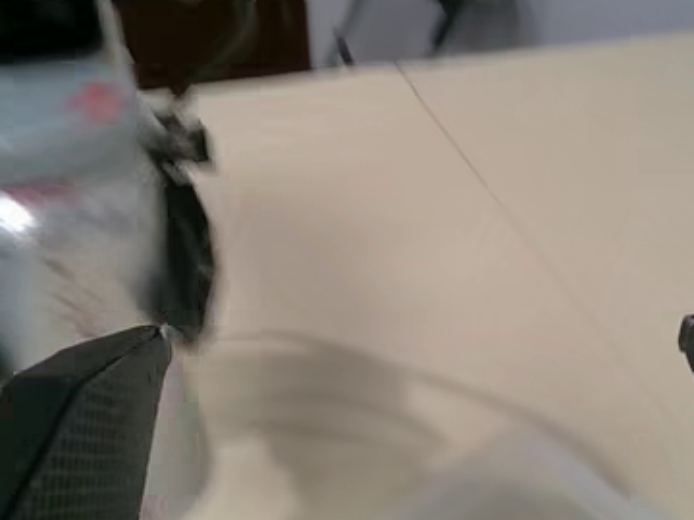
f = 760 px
the spot at column 675, row 43 farther than the spot at column 20, row 451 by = 72.8 cm.
the spot at column 471, row 426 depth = 36.6 cm.
viewer distance to the spot at column 4, row 218 = 16.8 cm.
distant one of the spot at column 465, row 155, the spot at column 390, row 384 = The spot at column 465, row 155.
distance camera to the spot at column 371, row 468 = 34.7 cm.
true distance the spot at column 471, row 426 to the spot at column 465, row 155 = 28.7 cm.
